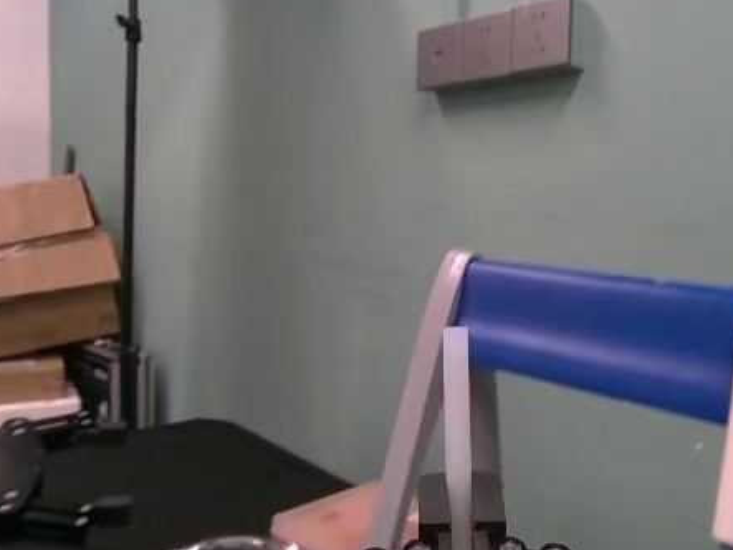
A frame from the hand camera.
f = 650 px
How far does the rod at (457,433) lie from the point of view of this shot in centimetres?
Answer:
around 16.4 centimetres
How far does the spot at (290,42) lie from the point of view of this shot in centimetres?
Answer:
around 128.1 centimetres
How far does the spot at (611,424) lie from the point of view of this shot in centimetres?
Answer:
around 76.7 centimetres
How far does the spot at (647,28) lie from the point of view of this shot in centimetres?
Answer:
around 71.6 centimetres
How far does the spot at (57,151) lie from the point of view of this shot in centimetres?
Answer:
around 250.4 centimetres
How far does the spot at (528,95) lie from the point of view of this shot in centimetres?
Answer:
around 84.8 centimetres
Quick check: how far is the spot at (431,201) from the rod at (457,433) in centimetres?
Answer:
around 85.3 centimetres
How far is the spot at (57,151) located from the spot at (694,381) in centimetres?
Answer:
around 260.5 centimetres
